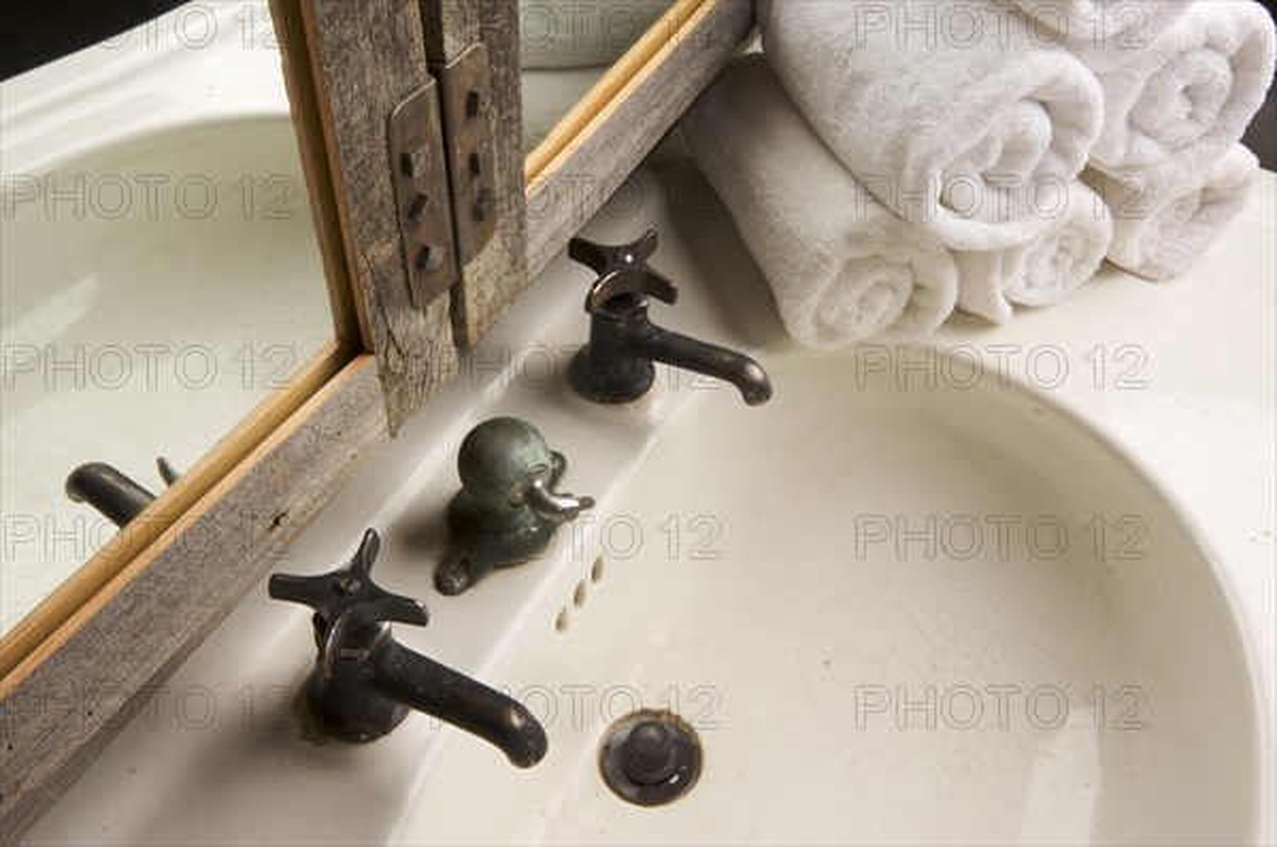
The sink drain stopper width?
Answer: 5.5 cm.
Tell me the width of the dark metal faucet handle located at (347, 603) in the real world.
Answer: 6.3 cm.
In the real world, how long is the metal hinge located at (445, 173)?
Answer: 11.5 cm.
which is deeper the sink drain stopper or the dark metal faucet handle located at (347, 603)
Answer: The sink drain stopper.
